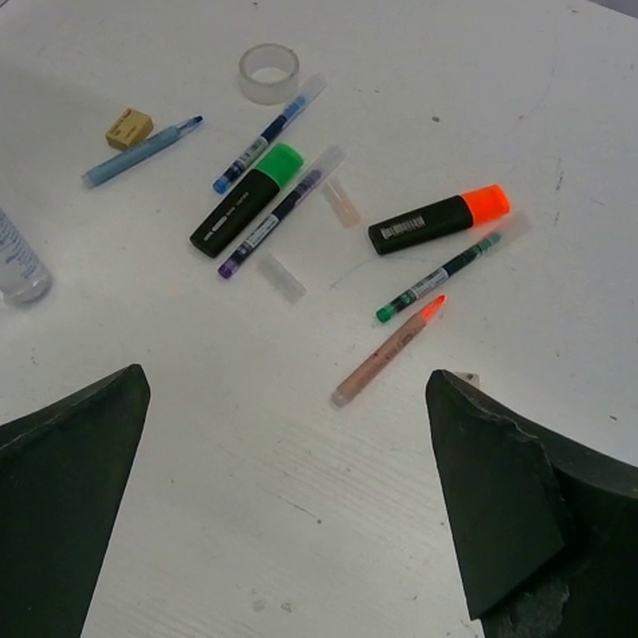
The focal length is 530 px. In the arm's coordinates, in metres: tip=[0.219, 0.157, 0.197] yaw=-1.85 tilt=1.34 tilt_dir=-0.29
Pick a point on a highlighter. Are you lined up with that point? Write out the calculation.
Highlighter: pixel (464, 211)
Where the gripper would land if it went straight down: (291, 484)
Gap right in the image ≈ 0.121 m
Gap up in the image ≈ 0.188 m
Image right, in the arm's axes = (cos(yaw), sin(yaw)) = (cos(-1.85), sin(-1.85)) = (-0.276, -0.961)
Image up, in the arm's axes = (-sin(yaw), cos(yaw)) = (0.961, -0.276)
Move = gap right × image right + gap up × image up = 0.121 × (-0.276, -0.961) + 0.188 × (0.961, -0.276) = (0.147, -0.168) m
Target = tip + move = (0.219, 0.157) + (0.147, -0.168) = (0.366, -0.011) m
Length of the move = √(0.147² + (-0.168)²) = 0.223 m
Lined up (within 0.02 m)? 0.223 ≥ 0.02, so no
